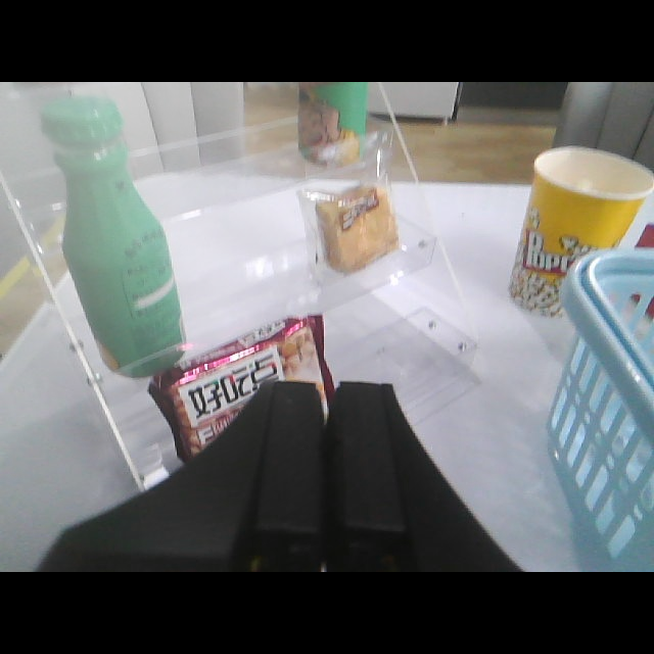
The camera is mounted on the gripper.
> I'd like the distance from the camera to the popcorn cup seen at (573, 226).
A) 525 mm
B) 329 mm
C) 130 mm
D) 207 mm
A)
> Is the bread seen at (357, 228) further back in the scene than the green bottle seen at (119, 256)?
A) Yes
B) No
A)
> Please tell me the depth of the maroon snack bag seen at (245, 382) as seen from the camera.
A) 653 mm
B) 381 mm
B)
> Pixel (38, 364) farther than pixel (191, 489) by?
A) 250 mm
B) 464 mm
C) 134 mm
B)
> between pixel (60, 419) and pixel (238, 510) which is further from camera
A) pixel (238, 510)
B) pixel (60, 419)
B)
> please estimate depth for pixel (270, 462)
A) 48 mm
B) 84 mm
B)
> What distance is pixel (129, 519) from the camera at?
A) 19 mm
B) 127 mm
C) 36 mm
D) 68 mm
D)
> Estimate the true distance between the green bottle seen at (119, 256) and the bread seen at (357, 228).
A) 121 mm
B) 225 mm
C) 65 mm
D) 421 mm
B)
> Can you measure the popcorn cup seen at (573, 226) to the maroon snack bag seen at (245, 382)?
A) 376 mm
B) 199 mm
A)
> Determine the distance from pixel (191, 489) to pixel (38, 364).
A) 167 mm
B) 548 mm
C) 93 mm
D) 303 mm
B)
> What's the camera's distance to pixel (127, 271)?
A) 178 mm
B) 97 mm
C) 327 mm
C)
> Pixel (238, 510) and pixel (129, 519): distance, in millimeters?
14 mm
